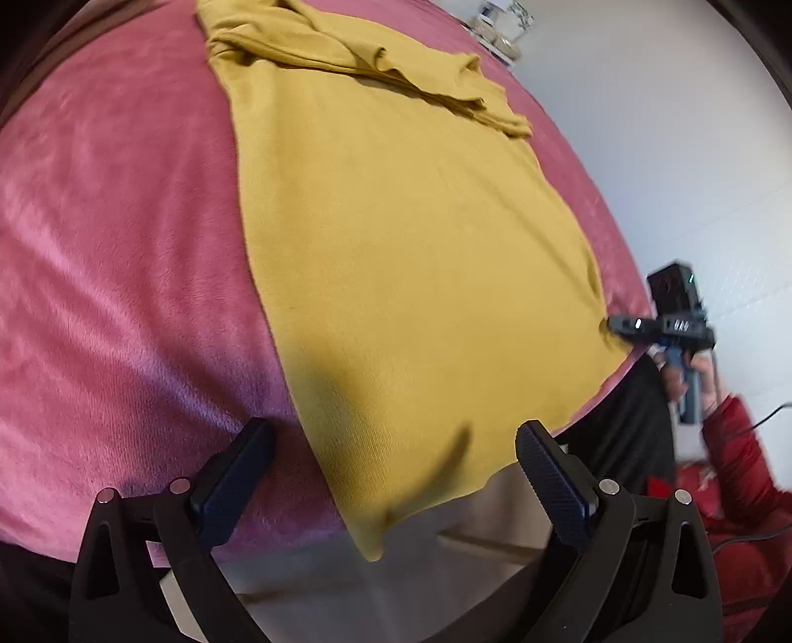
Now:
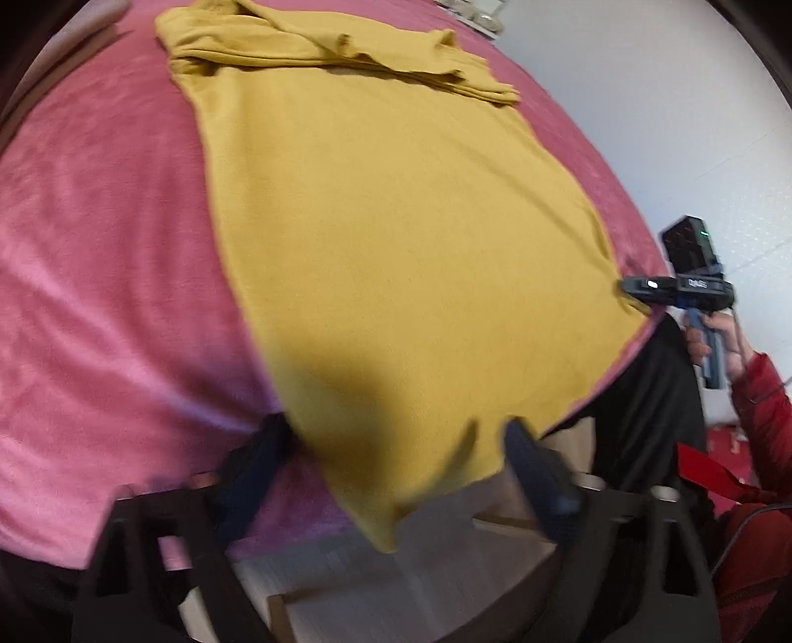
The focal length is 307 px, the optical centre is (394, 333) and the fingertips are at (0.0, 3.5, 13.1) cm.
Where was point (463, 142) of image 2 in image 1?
[478, 171]
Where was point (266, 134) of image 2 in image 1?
[298, 137]
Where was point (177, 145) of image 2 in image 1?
[207, 132]
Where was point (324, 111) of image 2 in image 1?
[354, 122]
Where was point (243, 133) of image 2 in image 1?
[276, 132]
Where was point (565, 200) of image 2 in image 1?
[564, 237]
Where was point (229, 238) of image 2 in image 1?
[256, 239]
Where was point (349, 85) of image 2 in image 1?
[377, 99]
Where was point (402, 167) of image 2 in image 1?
[422, 190]
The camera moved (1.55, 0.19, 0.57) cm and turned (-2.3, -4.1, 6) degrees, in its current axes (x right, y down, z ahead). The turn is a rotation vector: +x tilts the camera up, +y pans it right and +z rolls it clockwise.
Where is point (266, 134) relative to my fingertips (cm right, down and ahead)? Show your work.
Match in image 1: (298, 137)
Lens distortion: too large to triangulate
Depth by eye ~ 12.7 cm
Right of the camera ~ -6.8 cm
Down from the camera ~ -10.6 cm
From the fingertips = (right, down, depth) - fingertips = (-6.8, -10.6, 12.7) - (0.0, 3.5, 13.1) = (-6.8, -14.1, -0.4) cm
Would closing now pinch that exact spot? no
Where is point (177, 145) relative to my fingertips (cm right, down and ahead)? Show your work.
Match in image 1: (207, 132)
Lens distortion: too large to triangulate
Depth by eye ~ 11.2 cm
Right of the camera ~ -12.0 cm
Down from the camera ~ -10.4 cm
From the fingertips = (right, down, depth) - fingertips = (-12.0, -10.4, 11.2) - (0.0, 3.5, 13.1) = (-12.0, -13.9, -1.9) cm
Would closing now pinch that exact spot? no
